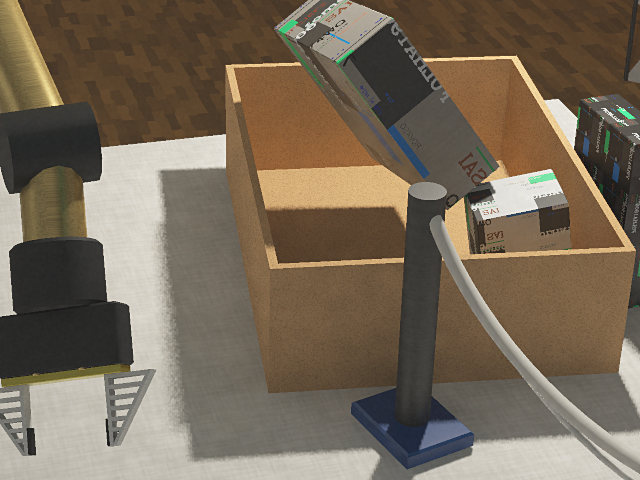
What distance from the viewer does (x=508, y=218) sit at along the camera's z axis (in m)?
1.34

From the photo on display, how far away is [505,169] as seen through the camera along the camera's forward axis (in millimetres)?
1678

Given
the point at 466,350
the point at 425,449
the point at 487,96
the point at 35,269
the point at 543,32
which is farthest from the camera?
the point at 543,32

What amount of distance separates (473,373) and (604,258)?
0.15 m

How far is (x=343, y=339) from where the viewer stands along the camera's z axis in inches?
51.41

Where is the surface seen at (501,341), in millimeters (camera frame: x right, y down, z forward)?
(128, 72, 1126)

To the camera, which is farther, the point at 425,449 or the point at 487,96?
the point at 487,96

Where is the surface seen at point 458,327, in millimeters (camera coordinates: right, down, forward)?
(114, 72, 1316)

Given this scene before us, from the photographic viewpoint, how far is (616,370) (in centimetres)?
136.1

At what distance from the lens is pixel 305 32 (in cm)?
142.9

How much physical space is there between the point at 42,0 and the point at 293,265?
282.9 centimetres

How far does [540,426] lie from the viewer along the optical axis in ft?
4.24

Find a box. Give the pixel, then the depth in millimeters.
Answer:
(518, 215), 1344 millimeters

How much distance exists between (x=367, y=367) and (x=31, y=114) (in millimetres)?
373

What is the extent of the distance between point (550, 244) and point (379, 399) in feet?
0.68

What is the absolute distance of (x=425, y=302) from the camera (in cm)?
120.5

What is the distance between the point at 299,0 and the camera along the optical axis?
13.106ft

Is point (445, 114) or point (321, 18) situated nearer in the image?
point (445, 114)
